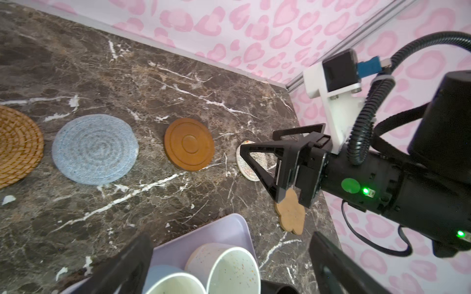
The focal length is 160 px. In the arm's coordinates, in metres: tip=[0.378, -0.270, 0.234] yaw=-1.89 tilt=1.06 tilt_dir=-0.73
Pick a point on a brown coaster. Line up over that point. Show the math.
Brown coaster: pixel (189, 143)
Where the gripper would land: (144, 237)
Error right in the image ≈ 0.050 m
Error up in the image ≈ 0.164 m
Image right, in the arm's axes = (cos(yaw), sin(yaw)) = (cos(-1.89), sin(-1.89)) = (-0.314, -0.949)
Image up, in the arm's axes = (-sin(yaw), cos(yaw)) = (0.949, -0.314)
Move = error right · image right + error up · image up = 0.050 · (-0.314, -0.949) + 0.164 · (0.949, -0.314) = (0.140, -0.099) m
Target = tip + move = (0.378, -0.270) + (0.140, -0.099) = (0.518, -0.369) m
Distance to move = √(0.140² + (-0.099)²) = 0.171 m
Lined up before the move (within 0.02 m)? 0.171 ≥ 0.02, so no
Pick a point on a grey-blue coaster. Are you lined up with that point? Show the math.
Grey-blue coaster: pixel (95, 147)
Where the gripper would land: (144, 237)
Error right in the image ≈ -0.094 m
Error up in the image ≈ 0.116 m
Image right, in the arm's axes = (cos(yaw), sin(yaw)) = (cos(-1.89), sin(-1.89)) = (-0.314, -0.949)
Image up, in the arm's axes = (-sin(yaw), cos(yaw)) = (0.949, -0.314)
Move = error right · image right + error up · image up = -0.094 · (-0.314, -0.949) + 0.116 · (0.949, -0.314) = (0.140, 0.053) m
Target = tip + move = (0.378, -0.270) + (0.140, 0.053) = (0.518, -0.217) m
Distance to move = √(0.140² + 0.053²) = 0.150 m
Lined up (within 0.02 m)? 0.150 ≥ 0.02, so no
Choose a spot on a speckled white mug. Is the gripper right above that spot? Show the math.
Speckled white mug: pixel (234, 270)
Where the gripper would land: (144, 237)
Error right in the image ≈ 0.143 m
Error up in the image ≈ -0.047 m
Image right, in the arm's axes = (cos(yaw), sin(yaw)) = (cos(-1.89), sin(-1.89)) = (-0.314, -0.949)
Image up, in the arm's axes = (-sin(yaw), cos(yaw)) = (0.949, -0.314)
Move = error right · image right + error up · image up = 0.143 · (-0.314, -0.949) + (-0.047) · (0.949, -0.314) = (-0.090, -0.121) m
Target = tip + move = (0.378, -0.270) + (-0.090, -0.121) = (0.288, -0.391) m
Distance to move = √((-0.090)² + (-0.121)²) = 0.151 m
Lined up (within 0.02 m)? 0.151 ≥ 0.02, so no
